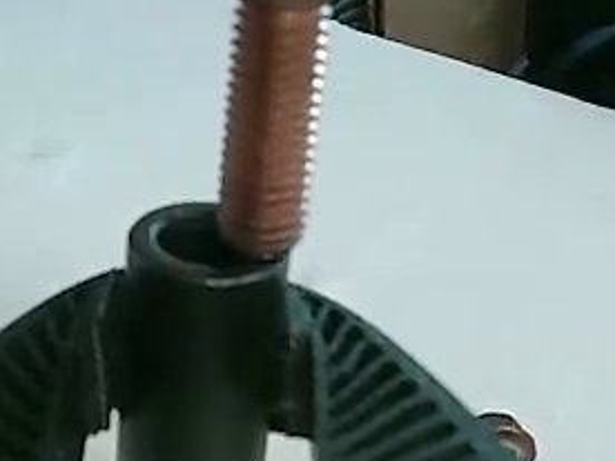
i need the depth for the point at (x=533, y=16)
Round it.

189 cm

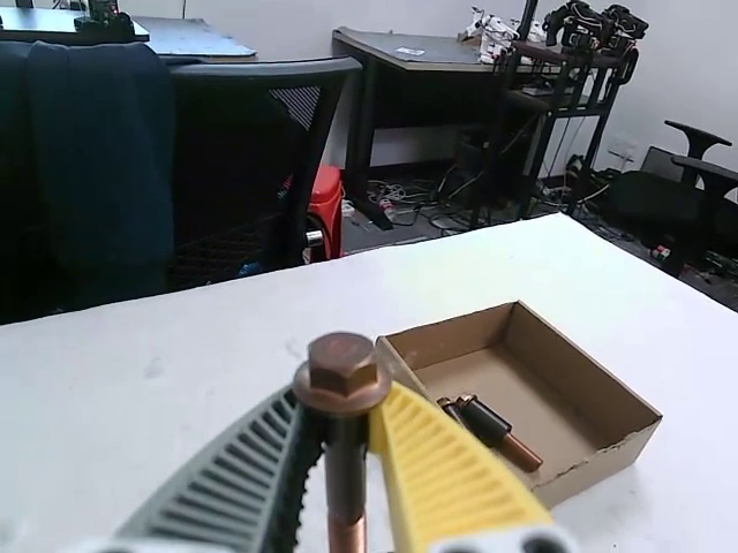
i need the depth for the point at (x=191, y=335)
Round it.

45 cm

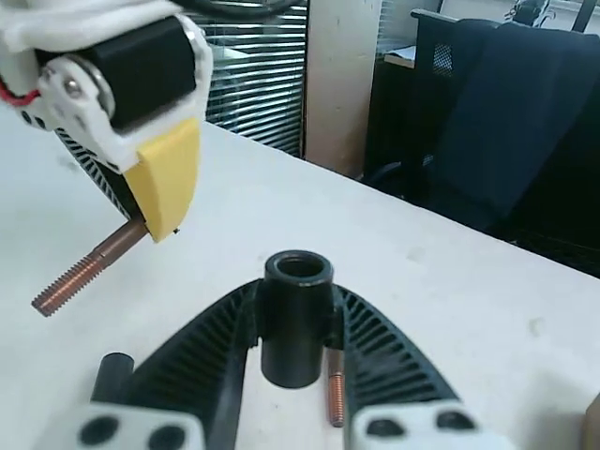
i need the depth for the point at (x=506, y=380)
Round it.

29 cm

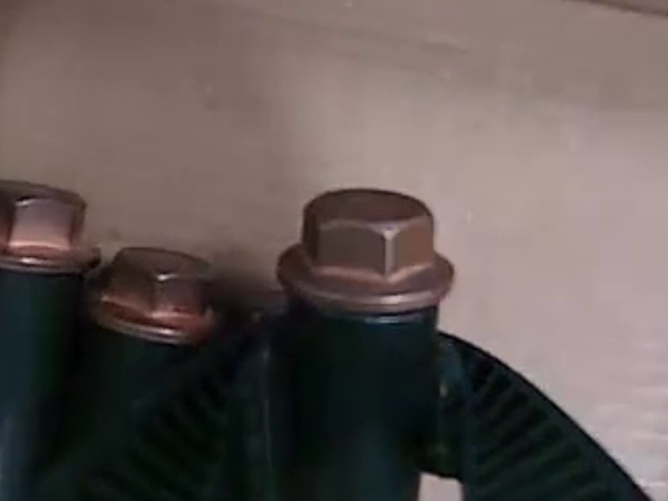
i need the depth for the point at (x=97, y=405)
Round it.

13 cm

